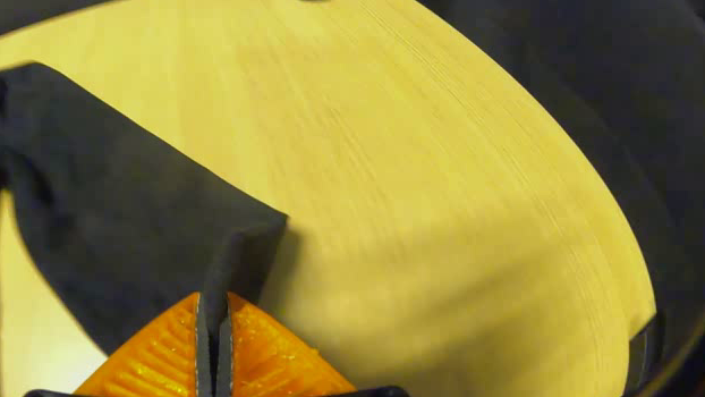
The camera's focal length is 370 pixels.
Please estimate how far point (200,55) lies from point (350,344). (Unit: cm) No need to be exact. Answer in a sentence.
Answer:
The real-world distance between point (200,55) and point (350,344) is approximately 33 cm.
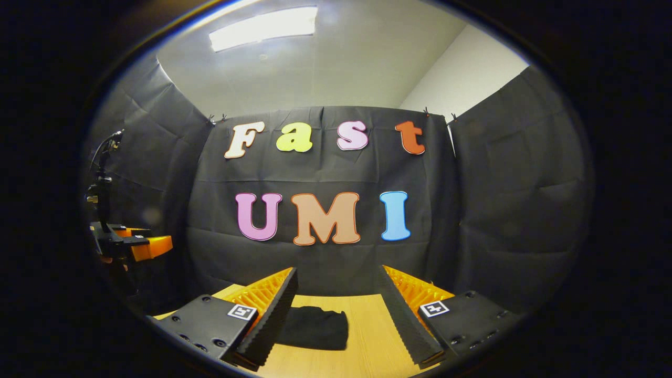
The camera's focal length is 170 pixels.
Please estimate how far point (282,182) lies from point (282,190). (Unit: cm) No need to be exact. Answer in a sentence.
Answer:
The real-world distance between point (282,182) and point (282,190) is approximately 6 cm.
